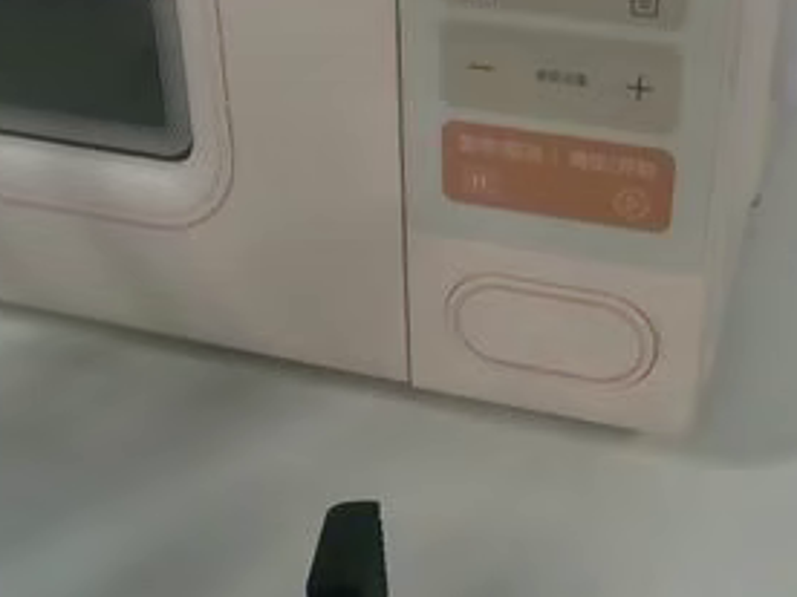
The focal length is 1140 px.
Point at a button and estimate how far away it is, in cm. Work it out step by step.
Location: (555, 330)
Opposite edges: (448, 313), (656, 348)
Apparent span = √((656 - 448)² + (348 - 313)²) = 211 px
Physical span ≈ 5.7 cm
Distance from the camera = focal length × physical span / apparent span = 1140 × 5.7 / 211 = 30.8 cm
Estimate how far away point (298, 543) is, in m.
0.288
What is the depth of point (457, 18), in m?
0.271
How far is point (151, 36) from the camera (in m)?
0.303
